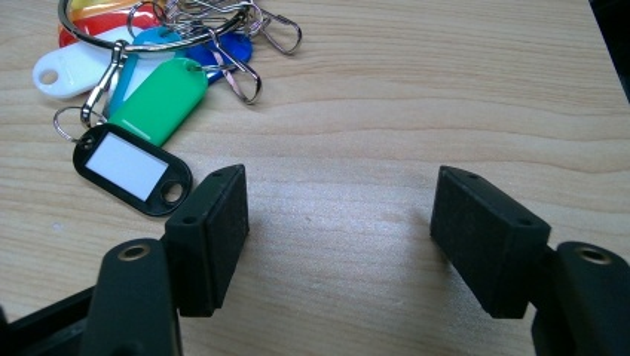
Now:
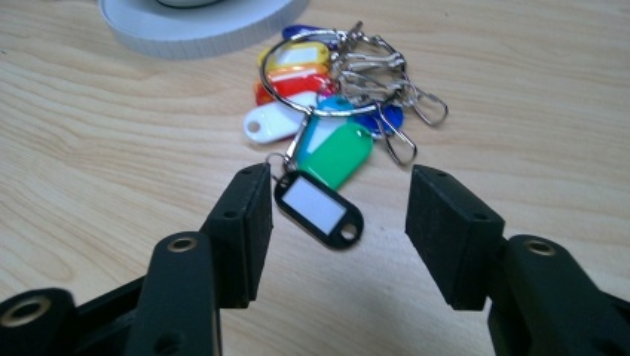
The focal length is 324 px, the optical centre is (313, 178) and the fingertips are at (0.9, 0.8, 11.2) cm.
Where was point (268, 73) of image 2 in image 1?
[71, 8]
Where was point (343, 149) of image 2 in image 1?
[169, 90]
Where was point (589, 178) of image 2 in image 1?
[462, 94]
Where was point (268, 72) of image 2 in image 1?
[72, 7]
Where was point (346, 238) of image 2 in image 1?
[170, 201]
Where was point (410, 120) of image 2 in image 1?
[263, 52]
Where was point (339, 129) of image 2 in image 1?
[162, 67]
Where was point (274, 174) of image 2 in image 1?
[69, 133]
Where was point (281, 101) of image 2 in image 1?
[84, 40]
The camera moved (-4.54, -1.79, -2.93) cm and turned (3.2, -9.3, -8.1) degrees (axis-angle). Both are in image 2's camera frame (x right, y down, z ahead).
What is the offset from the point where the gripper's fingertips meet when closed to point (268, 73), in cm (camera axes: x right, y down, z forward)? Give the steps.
Same point in image 1: (71, 8)
Lens distortion: small
Without the rotation = (71, 8) rotated by (-3.2, 9.3, 8.1) degrees = (171, 20)
Parallax in x = 171 - 268 = -97 px
Pixels from centre = 171 - 313 = -142 px
Depth = (focal length × move right - pixels from centre × move ahead) / parallax = (324 × (-4.54) - (-142) × (-2.93)) / (-97) = (-1470.96 - 416.06) / (-97) = -1887.02 / (-97) = 19.5 cm
Right of the camera = (x - centre x) × depth / focal length = (268 - 313) × 19.5 / 324 = -2.7 cm
Down from the camera = (y - centre y) × depth / focal length = (73 - 178) × 19.5 / 324 = -6.3 cm
From the fingertips = (right, down, depth) - fingertips = (-2.7, -6.3, 19.5) - (0.9, 0.8, 11.2) = (-3.6, -7.1, 8.3) cm
Would closing now pinch that exact spot? no
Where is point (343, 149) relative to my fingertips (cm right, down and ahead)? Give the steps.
Same point in image 1: (169, 90)
Lens distortion: small
Without the rotation = (169, 90) rotated by (-3.2, 9.3, 8.1) degrees = (241, 99)
Parallax in x = 241 - 343 = -102 px
Pixels from centre = 241 - 313 = -72 px
Depth = (focal length × move right - pixels from centre × move ahead) / parallax = (324 × (-4.54) - (-72) × (-2.93)) / (-102) = (-1470.96 - 210.96) / (-102) = -1681.92 / (-102) = 16.5 cm
Right of the camera = (x - centre x) × depth / focal length = (343 - 313) × 16.5 / 324 = 1.5 cm
Down from the camera = (y - centre y) × depth / focal length = (149 - 178) × 16.5 / 324 = -1.5 cm
From the fingertips = (right, down, depth) - fingertips = (1.5, -1.5, 16.5) - (0.9, 0.8, 11.2) = (0.6, -2.3, 5.3) cm
Would closing now pinch that exact spot? no
